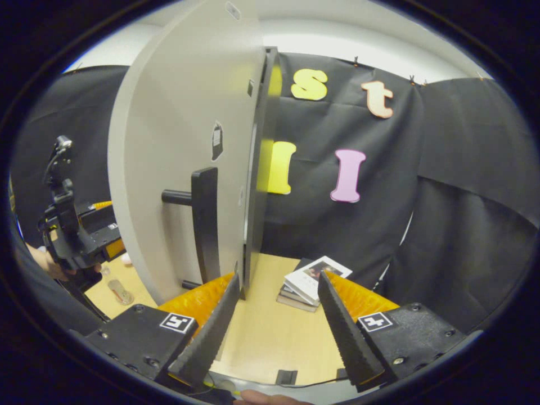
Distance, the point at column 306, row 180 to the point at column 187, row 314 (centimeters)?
86.6 cm

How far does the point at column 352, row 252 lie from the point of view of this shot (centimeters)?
90.6 cm

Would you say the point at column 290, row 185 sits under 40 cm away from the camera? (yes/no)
No

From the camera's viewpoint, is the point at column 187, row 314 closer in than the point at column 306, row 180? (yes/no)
Yes

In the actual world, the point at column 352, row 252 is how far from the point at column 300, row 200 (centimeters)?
45.9 cm

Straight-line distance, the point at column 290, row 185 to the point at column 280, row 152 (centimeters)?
19.5 cm

